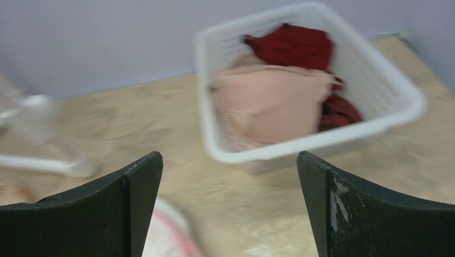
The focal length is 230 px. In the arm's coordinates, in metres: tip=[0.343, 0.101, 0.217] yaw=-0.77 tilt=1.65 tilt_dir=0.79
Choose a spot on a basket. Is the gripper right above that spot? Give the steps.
Basket: pixel (389, 101)
Going straight down, the gripper lands at: (267, 251)
Gap right in the picture ≈ 0.188 m
Gap up in the picture ≈ 0.151 m
Picture right, in the arm's axes = (cos(yaw), sin(yaw)) = (cos(-0.77), sin(-0.77)) = (0.718, -0.696)
Picture up, in the arm's axes = (-sin(yaw), cos(yaw)) = (0.696, 0.718)
Move = gap right * picture right + gap up * picture up = 0.188 * (0.718, -0.696) + 0.151 * (0.696, 0.718) = (0.240, -0.022) m
New position = tip + move = (0.343, 0.101) + (0.240, -0.022) = (0.583, 0.079) m
Length of the move = sqrt(0.240^2 + (-0.022)^2) = 0.241 m
Lined up (within 0.02 m)? 0.241 >= 0.02, so no
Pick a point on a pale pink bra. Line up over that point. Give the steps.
Pale pink bra: pixel (269, 96)
Going straight down, the gripper lands at: (267, 251)
Gap right in the picture ≈ 0.033 m
Gap up in the picture ≈ 0.151 m
Picture right, in the arm's axes = (cos(yaw), sin(yaw)) = (cos(-0.77), sin(-0.77)) = (0.718, -0.696)
Picture up, in the arm's axes = (-sin(yaw), cos(yaw)) = (0.696, 0.718)
Move = gap right * picture right + gap up * picture up = 0.033 * (0.718, -0.696) + 0.151 * (0.696, 0.718) = (0.129, 0.085) m
New position = tip + move = (0.343, 0.101) + (0.129, 0.085) = (0.472, 0.186) m
Length of the move = sqrt(0.129^2 + 0.085^2) = 0.154 m
Lined up to begin with (within 0.02 m)? 0.154 >= 0.02, so no
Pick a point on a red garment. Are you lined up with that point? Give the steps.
Red garment: pixel (298, 46)
Going straight down, the gripper lands at: (267, 251)
Gap right in the picture ≈ 0.099 m
Gap up in the picture ≈ 0.308 m
Picture right, in the arm's axes = (cos(yaw), sin(yaw)) = (cos(-0.77), sin(-0.77)) = (0.718, -0.696)
Picture up, in the arm's axes = (-sin(yaw), cos(yaw)) = (0.696, 0.718)
Move = gap right * picture right + gap up * picture up = 0.099 * (0.718, -0.696) + 0.308 * (0.696, 0.718) = (0.285, 0.152) m
New position = tip + move = (0.343, 0.101) + (0.285, 0.152) = (0.628, 0.253) m
Length of the move = sqrt(0.285^2 + 0.152^2) = 0.323 m
Lined up (within 0.02 m)? 0.323 >= 0.02, so no
